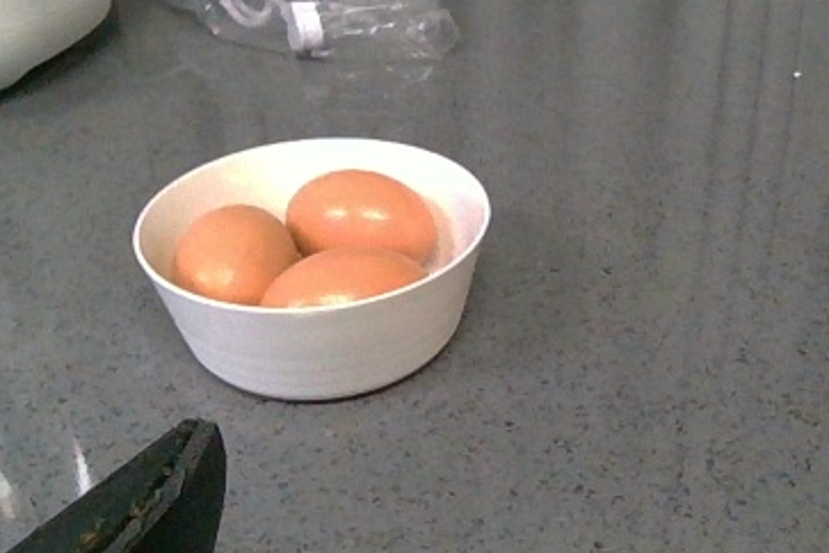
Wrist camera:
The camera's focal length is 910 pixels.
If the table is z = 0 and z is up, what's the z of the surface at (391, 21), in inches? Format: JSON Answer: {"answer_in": 0.8}
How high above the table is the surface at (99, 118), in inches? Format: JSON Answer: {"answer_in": 0.0}
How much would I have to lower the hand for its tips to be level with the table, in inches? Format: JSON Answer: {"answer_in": 4.9}
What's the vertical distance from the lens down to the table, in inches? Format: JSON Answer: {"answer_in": 7.7}
